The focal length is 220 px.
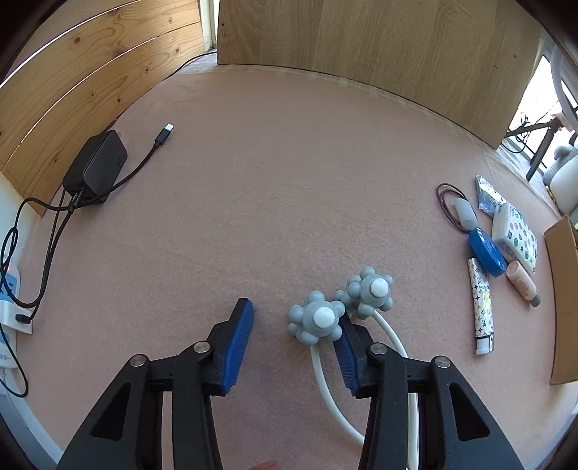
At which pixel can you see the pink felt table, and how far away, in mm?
(289, 180), 172 mm

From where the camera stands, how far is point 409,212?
168 millimetres

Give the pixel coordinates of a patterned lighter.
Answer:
(482,307)

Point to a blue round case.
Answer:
(485, 253)

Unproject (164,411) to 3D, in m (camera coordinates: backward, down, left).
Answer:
(-0.094, 0.104, 0.078)

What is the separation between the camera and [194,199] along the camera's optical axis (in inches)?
6.29

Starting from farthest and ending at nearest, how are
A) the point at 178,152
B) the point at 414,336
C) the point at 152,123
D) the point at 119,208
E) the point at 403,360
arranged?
the point at 152,123
the point at 178,152
the point at 119,208
the point at 414,336
the point at 403,360

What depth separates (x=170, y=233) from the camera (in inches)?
5.76

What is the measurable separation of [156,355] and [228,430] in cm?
6.4

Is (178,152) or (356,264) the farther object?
(178,152)

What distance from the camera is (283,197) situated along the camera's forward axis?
0.165 m

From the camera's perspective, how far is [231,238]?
0.484 feet

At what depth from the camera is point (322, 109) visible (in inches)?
8.90

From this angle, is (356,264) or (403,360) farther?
(356,264)

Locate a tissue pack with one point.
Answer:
[514,235]

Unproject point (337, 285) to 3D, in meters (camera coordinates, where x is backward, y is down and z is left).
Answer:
(-0.138, 0.026, -0.031)

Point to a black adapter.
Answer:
[96, 166]

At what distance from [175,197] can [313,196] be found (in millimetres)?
111

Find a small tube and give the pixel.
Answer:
(521, 284)

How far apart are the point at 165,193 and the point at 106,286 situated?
90mm

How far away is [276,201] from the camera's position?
6.40 inches

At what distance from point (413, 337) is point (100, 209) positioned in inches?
11.01

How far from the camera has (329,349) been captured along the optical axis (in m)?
0.121
